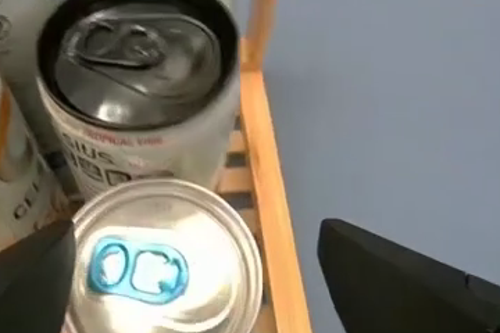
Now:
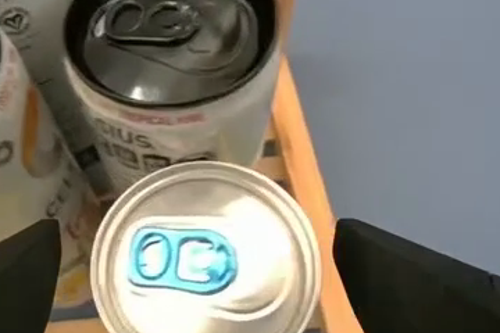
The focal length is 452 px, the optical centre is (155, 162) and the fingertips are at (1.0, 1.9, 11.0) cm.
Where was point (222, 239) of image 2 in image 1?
[176, 254]
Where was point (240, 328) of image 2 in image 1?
out of view
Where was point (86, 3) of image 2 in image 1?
[60, 23]
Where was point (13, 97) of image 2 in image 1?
out of view
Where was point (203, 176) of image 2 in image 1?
[161, 193]
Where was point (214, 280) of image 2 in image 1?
[166, 292]
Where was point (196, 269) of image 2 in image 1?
[150, 281]
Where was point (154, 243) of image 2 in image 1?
[114, 253]
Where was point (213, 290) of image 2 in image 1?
[164, 301]
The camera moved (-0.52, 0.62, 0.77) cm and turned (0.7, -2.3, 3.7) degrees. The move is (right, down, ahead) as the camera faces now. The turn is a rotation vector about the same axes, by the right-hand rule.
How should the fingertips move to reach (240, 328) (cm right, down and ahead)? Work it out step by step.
Same point in image 1: out of view, so can't triangulate
Estimated depth ≈ 9.3 cm
Right of the camera = (x − centre x) × depth / focal length = (240 − 155) × 9.3 / 452 = 1.7 cm
Down from the camera = (y − centre y) × depth / focal length = (328 − 162) × 9.3 / 452 = 3.4 cm
Offset = (right, down, depth) − fingertips = (1.7, 3.4, 9.3) − (1.0, 1.9, 11.0) = (0.7, 1.5, -1.7) cm
Between the fingers? yes
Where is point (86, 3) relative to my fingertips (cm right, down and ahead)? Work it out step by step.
Same point in image 1: (60, 23)
Lens distortion: small
Corrected for the turn = (60, 23) rotated by (-0.7, 2.3, -3.7) degrees = (71, 36)
Disparity in y = 36 − 3 = 33 px
Pixels from centre = 36 − 162 = -126 px
Depth = (focal length × move down − pixels from centre × move ahead) / disparity = (452 × 0.62 − (-126) × 0.77) / 33 = (280.24 − (-97.02)) / 33 = 377.26 / 33 = 11.4 cm
Right of the camera = (x − centre x) × depth / focal length = (86 − 155) × 11.4 / 452 = -1.7 cm
Down from the camera = (y − centre y) × depth / focal length = (3 − 162) × 11.4 / 452 = -4.0 cm
Offset = (right, down, depth) − fingertips = (-1.7, -4.0, 11.4) − (1.0, 1.9, 11.0) = (-2.7, -5.9, 0.4) cm
Between the fingers? no
